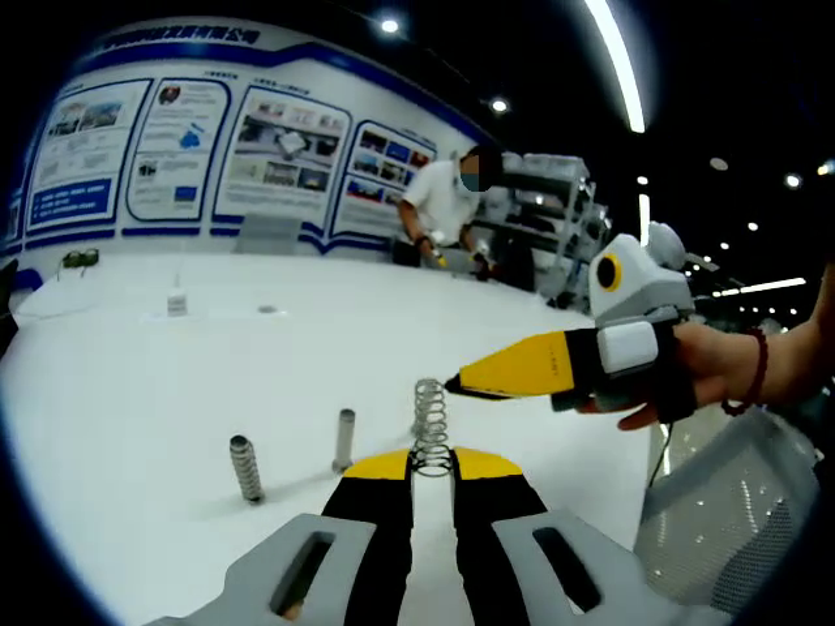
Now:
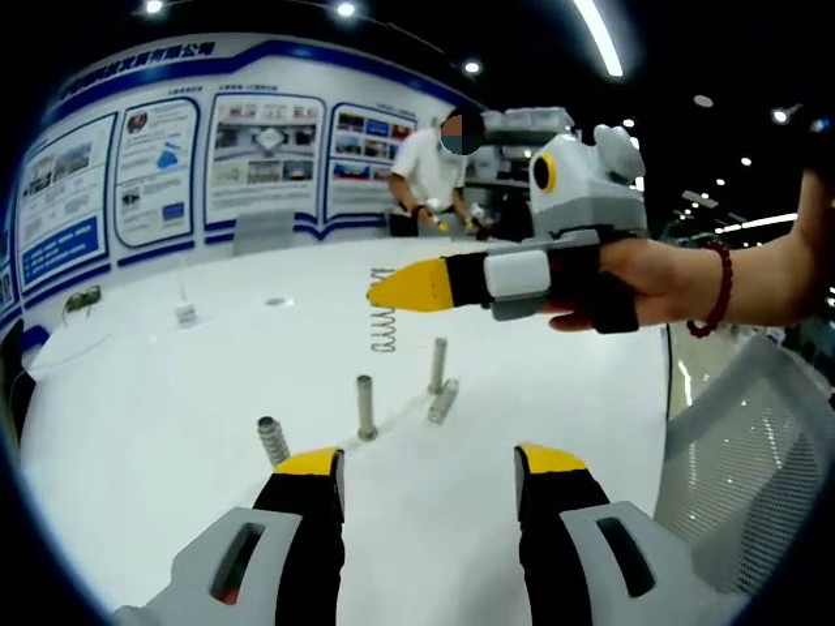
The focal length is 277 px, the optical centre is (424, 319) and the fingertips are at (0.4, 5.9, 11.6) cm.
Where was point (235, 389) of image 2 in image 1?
[213, 395]
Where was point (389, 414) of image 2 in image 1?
[365, 450]
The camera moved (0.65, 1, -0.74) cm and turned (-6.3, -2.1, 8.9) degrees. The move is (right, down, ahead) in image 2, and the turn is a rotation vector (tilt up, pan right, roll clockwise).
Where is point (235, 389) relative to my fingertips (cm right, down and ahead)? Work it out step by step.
In image 1: (213, 395)
Lens distortion: too large to triangulate
Depth ≈ 23.6 cm
Right of the camera ≈ -19.9 cm
Down from the camera ≈ 7.3 cm
From the fingertips = (right, down, depth) − fingertips = (-19.9, 7.3, 23.6) − (0.4, 5.9, 11.6) = (-20.3, 1.4, 12.0) cm
Between the fingers? no
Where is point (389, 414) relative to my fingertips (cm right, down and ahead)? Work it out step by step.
In image 1: (365, 450)
Lens distortion: small
Corrected for the turn = (365, 450) rotated by (6.3, 2.1, -8.9) degrees = (395, 420)
Disparity in x = 395 − 389 = 6 px, too small to triangulate
Depth ≈ 24.0 cm
Right of the camera ≈ -3.2 cm
Down from the camera ≈ 8.6 cm
From the fingertips = (right, down, depth) − fingertips = (-3.2, 8.6, 24.0) − (0.4, 5.9, 11.6) = (-3.6, 2.7, 12.4) cm
Between the fingers? no
